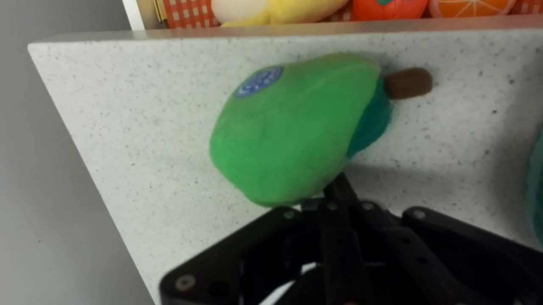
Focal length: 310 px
d(the worktop @ (144,110), the spot at (312,45)): 0.121 meters.
nearer to lens (the worktop @ (144,110) / the green plush toy @ (292,131)): The green plush toy.
Distance (the spot at (298,69), the green plush toy @ (292,131)): 0.031 meters.
